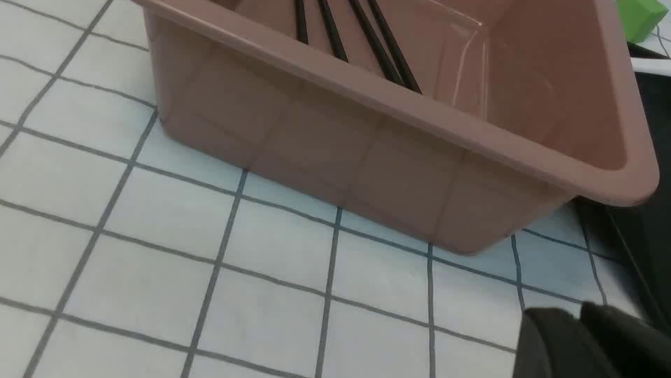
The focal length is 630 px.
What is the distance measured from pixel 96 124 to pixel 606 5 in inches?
10.12

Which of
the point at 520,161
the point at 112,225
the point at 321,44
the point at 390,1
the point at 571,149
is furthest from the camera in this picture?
the point at 390,1

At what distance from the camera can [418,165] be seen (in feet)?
0.797

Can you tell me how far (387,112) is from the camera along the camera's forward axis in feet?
0.682

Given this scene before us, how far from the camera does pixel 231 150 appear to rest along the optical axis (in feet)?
0.892

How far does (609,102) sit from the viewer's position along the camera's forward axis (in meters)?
0.266

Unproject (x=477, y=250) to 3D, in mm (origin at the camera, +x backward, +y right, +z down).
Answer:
(-286, 64, 28)

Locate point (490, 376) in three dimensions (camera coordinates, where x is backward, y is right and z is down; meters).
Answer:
(-0.258, 0.063, 0.077)

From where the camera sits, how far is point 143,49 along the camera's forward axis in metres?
0.317

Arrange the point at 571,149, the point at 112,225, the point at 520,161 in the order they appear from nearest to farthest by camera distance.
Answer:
the point at 520,161 < the point at 112,225 < the point at 571,149

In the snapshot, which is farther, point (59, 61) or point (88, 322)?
point (59, 61)

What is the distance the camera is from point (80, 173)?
9.95 inches

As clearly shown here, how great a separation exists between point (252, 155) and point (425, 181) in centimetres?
7.4

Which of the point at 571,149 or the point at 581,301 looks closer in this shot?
the point at 571,149

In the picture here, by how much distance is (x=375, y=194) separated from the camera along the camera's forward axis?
270mm

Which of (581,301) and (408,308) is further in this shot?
(581,301)

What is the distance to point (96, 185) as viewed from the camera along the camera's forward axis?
252 millimetres

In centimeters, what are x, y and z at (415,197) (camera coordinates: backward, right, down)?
(-26.3, 3.3, 0.3)

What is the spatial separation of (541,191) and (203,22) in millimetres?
133

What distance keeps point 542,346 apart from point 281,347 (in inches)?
6.00

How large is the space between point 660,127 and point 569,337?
1.361 feet

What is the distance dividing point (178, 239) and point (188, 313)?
0.109 ft

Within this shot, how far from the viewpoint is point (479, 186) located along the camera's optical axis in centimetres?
24.3
